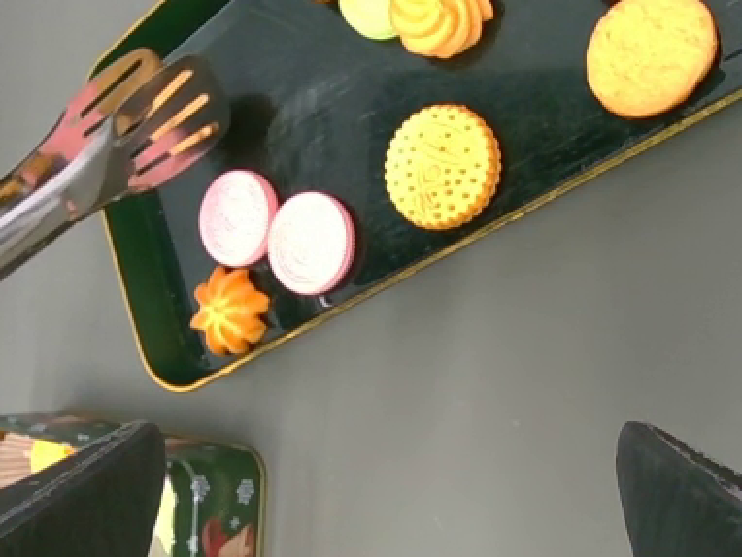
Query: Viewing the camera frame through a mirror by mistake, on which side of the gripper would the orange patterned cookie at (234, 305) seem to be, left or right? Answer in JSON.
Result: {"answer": "right"}
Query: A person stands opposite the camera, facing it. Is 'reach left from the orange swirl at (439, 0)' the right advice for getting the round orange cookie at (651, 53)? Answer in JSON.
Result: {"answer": "yes"}
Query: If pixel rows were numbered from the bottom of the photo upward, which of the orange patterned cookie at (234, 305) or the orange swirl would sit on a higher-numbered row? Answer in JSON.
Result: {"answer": "the orange swirl"}
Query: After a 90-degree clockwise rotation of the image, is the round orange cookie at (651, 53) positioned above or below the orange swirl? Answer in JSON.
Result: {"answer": "below"}
